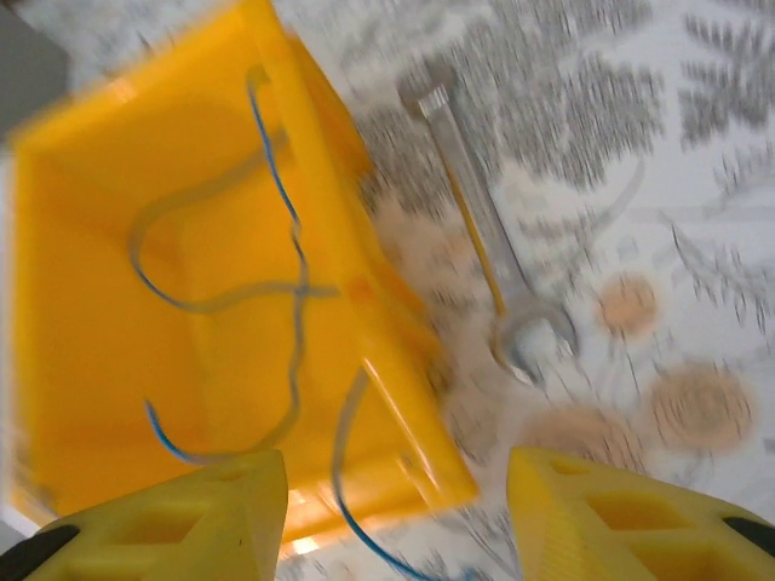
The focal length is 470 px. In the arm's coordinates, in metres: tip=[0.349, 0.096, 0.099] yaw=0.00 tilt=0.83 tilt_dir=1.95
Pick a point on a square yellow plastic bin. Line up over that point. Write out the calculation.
Square yellow plastic bin: pixel (73, 303)
Spot straight below the gripper: (446, 463)
Gap right in the picture: about -0.130 m
Gap up in the picture: about 0.056 m
Picture right, in the arm's axes = (cos(yaw), sin(yaw)) = (cos(0.00), sin(0.00)) = (1.000, 0.000)
Picture up, in the arm's axes = (-sin(yaw), cos(yaw)) = (0.000, 1.000)
Move = gap right * picture right + gap up * picture up = -0.130 * (1.000, 0.000) + 0.056 * (0.000, 1.000) = (-0.130, 0.056) m
Target = tip + move = (0.349, 0.096) + (-0.130, 0.056) = (0.219, 0.152) m
Distance to move = sqrt((-0.130)^2 + 0.056^2) = 0.142 m
Lined up to begin with (within 0.02 m)? 0.142 >= 0.02, so no
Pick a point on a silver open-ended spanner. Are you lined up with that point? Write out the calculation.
Silver open-ended spanner: pixel (484, 242)
Spot straight below the gripper: (446, 463)
Gap right in the picture: about 0.008 m
Gap up in the picture: about 0.080 m
Picture right, in the arm's axes = (cos(yaw), sin(yaw)) = (cos(0.00), sin(0.00)) = (1.000, 0.000)
Picture up, in the arm's axes = (-sin(yaw), cos(yaw)) = (0.000, 1.000)
Move = gap right * picture right + gap up * picture up = 0.008 * (1.000, 0.000) + 0.080 * (0.000, 1.000) = (0.008, 0.080) m
Target = tip + move = (0.349, 0.096) + (0.008, 0.080) = (0.357, 0.176) m
Distance to move = sqrt(0.008^2 + 0.080^2) = 0.080 m
Lined up (within 0.02 m)? 0.080 >= 0.02, so no
